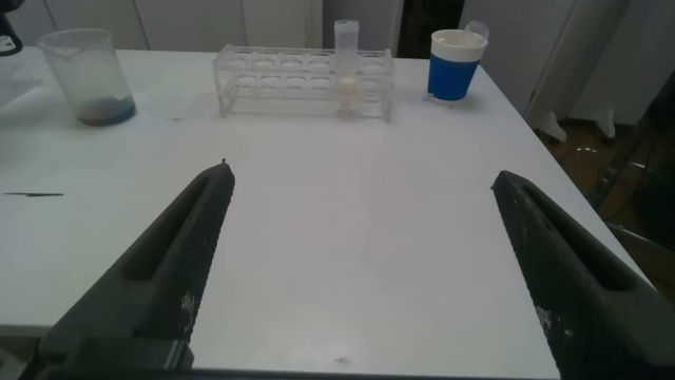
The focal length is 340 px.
The z-distance from the camera to the cup near (78, 49) is 0.393 m.
The span of the cup near (78, 49) along its longest direction is 0.121 m.
